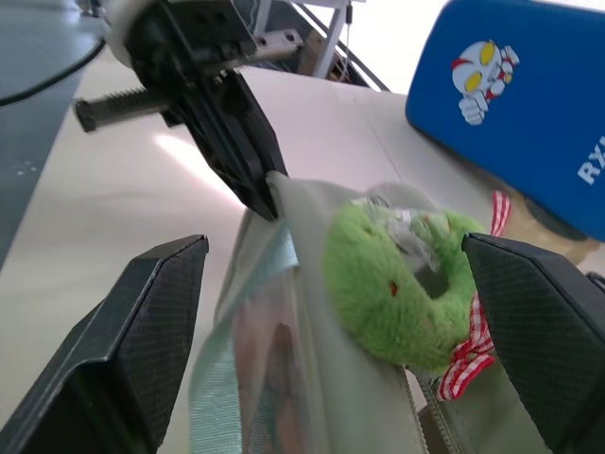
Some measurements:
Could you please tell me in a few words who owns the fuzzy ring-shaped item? I can't tell from the photo.
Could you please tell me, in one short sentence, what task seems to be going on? Robot grippers seem to be handling a soft pouch or bag on a table.
How far away from the viewer does pixel (215, 145) sit (mm)? 178 millimetres
From the camera's point of view, which is nearer: the green plush keychain at (397, 284) or pixel (557, 332)? pixel (557, 332)
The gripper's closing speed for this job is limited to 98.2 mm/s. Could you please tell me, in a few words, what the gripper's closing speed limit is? 98.2 mm/s
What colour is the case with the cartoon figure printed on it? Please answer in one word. Blue
